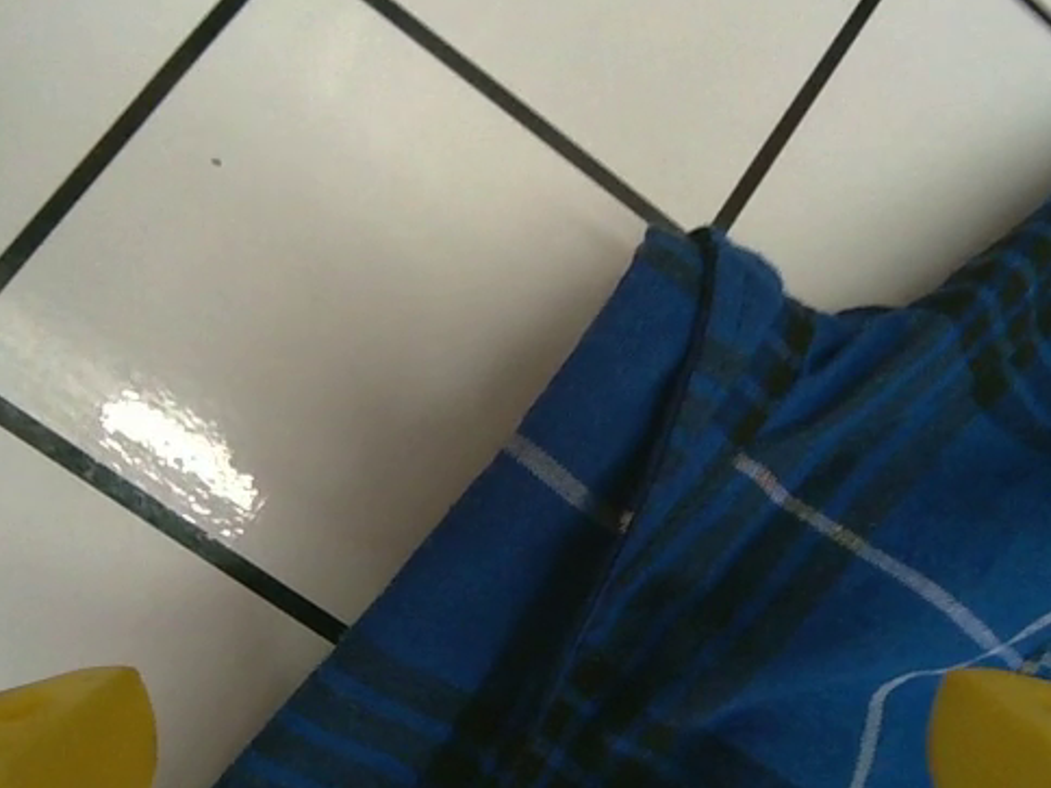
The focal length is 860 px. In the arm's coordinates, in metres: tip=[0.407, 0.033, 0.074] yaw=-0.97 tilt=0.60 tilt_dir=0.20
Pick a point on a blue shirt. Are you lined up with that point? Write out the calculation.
Blue shirt: at (793, 589)
Going straight down, the gripper lands at: (458, 630)
Error right in the image ≈ 0.059 m
Error up in the image ≈ 0.005 m
Image right, in the arm's axes = (cos(yaw), sin(yaw)) = (cos(-0.97), sin(-0.97)) = (0.565, -0.825)
Image up, in the arm's axes = (-sin(yaw), cos(yaw)) = (0.825, 0.565)
Move = error right × image right + error up × image up = 0.059 × (0.565, -0.825) + 0.005 × (0.825, 0.565) = (0.037, -0.046) m
Target = tip + move = (0.407, 0.033) + (0.037, -0.046) = (0.444, -0.013) m
Length of the move = √(0.037² + (-0.046)²) = 0.059 m
Lined up (within 0.02 m)? 0.059 ≥ 0.02, so no
